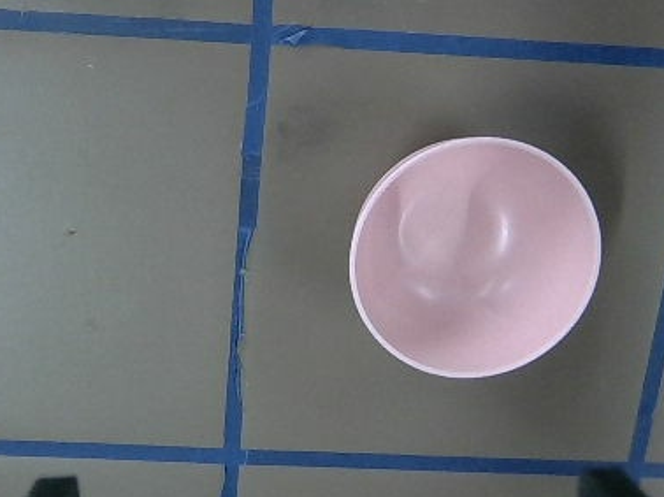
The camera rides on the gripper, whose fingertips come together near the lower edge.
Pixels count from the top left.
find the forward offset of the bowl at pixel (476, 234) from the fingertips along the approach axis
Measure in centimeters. Looks like 27.7 cm.
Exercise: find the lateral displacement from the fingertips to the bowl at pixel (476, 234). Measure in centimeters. Roughly 9.9 cm right.
